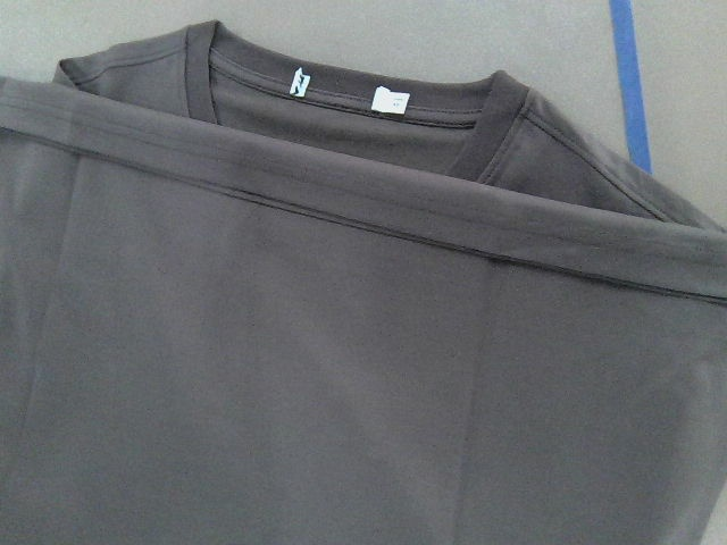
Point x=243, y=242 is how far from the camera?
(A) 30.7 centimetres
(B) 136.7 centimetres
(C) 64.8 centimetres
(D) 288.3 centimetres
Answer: A
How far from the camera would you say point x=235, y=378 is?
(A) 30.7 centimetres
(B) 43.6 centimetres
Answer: A
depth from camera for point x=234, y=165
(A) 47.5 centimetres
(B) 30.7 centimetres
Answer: B
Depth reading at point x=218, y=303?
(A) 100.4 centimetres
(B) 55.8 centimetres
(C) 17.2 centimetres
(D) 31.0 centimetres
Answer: D
